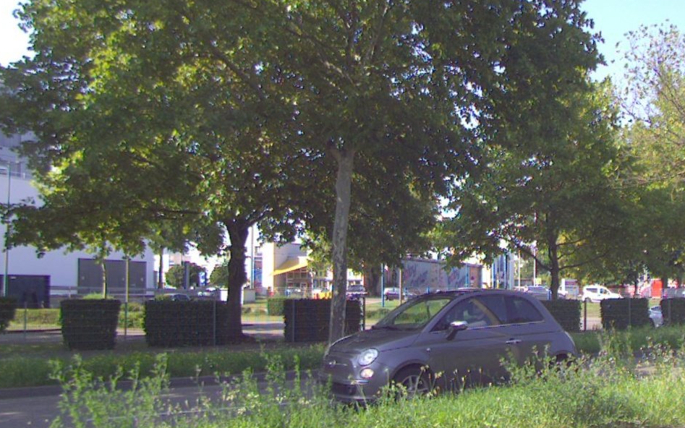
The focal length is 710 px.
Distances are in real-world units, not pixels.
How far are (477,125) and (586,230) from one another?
51.9 feet

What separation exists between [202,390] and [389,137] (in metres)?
13.7

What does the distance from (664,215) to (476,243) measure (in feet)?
29.5

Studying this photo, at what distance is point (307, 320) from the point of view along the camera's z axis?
23.2 metres

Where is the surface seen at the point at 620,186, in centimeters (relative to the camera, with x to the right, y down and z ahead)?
(1321, -130, 3273)

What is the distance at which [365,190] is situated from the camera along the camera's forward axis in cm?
2685

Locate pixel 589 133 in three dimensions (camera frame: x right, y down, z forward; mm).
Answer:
(10252, -3221, 28963)

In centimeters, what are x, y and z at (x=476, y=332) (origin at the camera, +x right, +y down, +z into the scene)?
(167, 141, 863)

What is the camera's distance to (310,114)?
15.4 metres

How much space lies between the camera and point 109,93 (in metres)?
13.8

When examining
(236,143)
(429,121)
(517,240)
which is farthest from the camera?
(517,240)

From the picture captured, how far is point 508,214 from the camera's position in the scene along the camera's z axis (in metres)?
30.4

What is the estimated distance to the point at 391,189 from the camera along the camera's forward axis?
23.0m

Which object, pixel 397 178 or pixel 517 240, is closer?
pixel 397 178

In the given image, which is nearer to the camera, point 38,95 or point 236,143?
point 236,143

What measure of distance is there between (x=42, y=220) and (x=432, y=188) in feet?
38.6

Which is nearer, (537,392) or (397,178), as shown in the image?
(537,392)

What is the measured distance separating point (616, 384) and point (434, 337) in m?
2.34

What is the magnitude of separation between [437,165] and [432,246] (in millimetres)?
13572

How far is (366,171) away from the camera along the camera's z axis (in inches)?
1011

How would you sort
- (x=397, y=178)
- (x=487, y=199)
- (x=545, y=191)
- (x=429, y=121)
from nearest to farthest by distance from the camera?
(x=429, y=121) → (x=397, y=178) → (x=545, y=191) → (x=487, y=199)

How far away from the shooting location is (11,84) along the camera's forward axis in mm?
20451

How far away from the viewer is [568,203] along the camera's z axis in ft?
94.6
